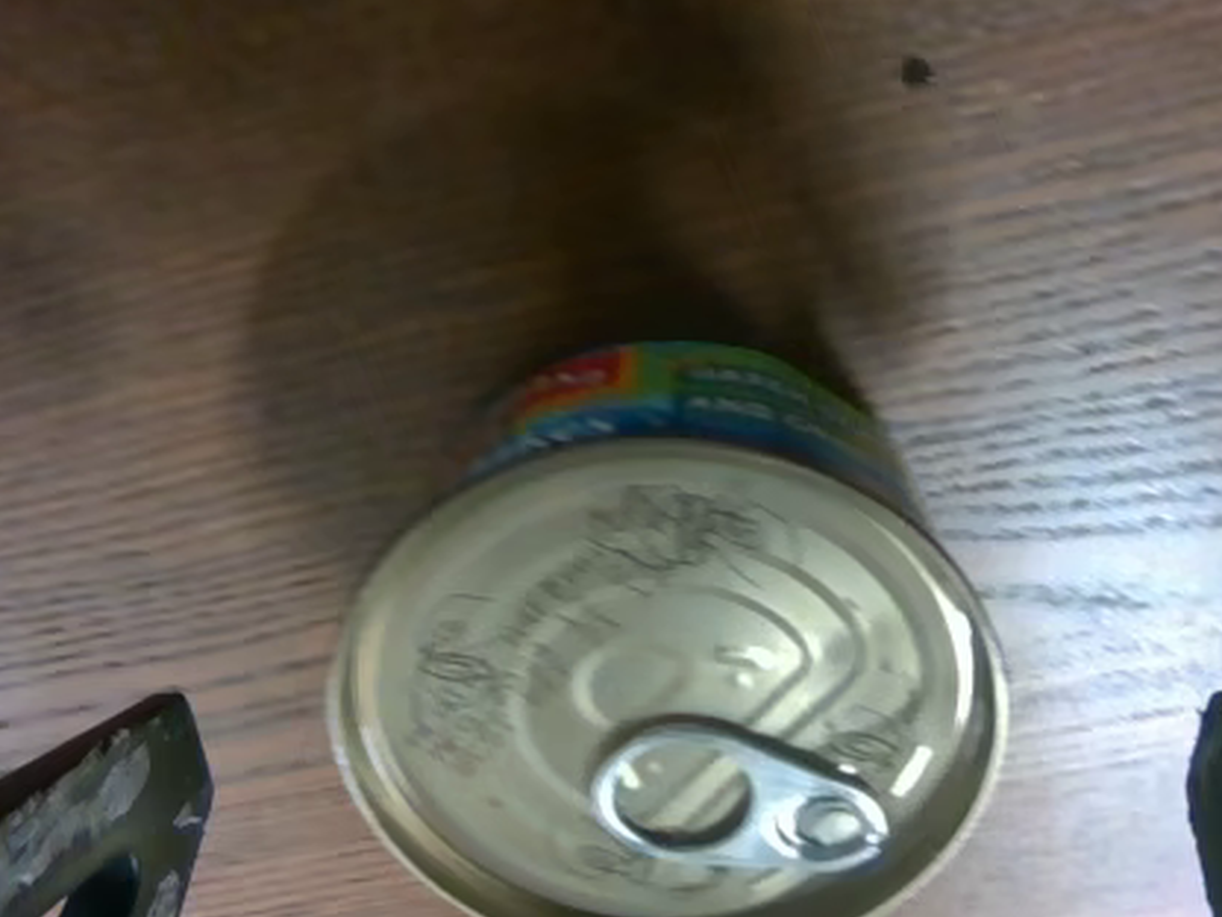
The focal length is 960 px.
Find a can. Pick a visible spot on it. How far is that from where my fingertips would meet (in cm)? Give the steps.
Where the fingertips would meet: pixel (703, 747), depth ≈ 9.5 cm
Can: pixel (671, 692), depth ≈ 10.7 cm
Ahead = object depth - fingertip depth = 10.7 - 9.5 = 1.2 cm
Right of the fingertips ≈ -0.4 cm
Down from the fingertips ≈ -0.2 cm
Total distance = sqrt(ahead^2 + right^2 + down^2) = sqrt(1.2^2 + (-0.4)^2 + (-0.2)^2) = 1.3 cm
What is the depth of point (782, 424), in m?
0.103
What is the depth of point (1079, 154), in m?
0.116
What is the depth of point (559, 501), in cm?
9.7
